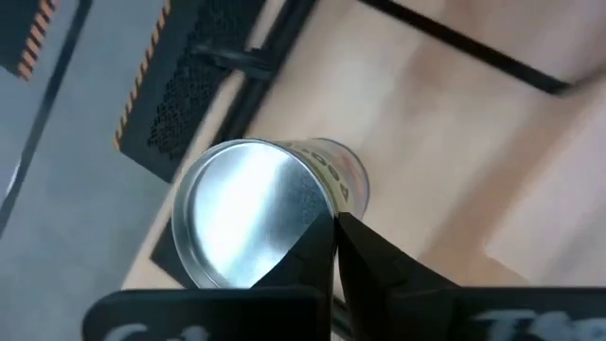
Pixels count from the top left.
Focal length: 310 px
Depth reading at the surface at x=368, y=272? Answer in a sentence.
The depth of the surface at x=368, y=272 is 69 mm.
Do you have the can in sight? Reply YES or NO.
YES.
From the viewpoint of this shot, is the surface at x=259, y=78 under 100 mm away? Reply YES or NO.
NO.
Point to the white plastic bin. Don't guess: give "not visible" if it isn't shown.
not visible
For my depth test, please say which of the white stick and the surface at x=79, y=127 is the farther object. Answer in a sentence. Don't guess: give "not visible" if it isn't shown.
not visible
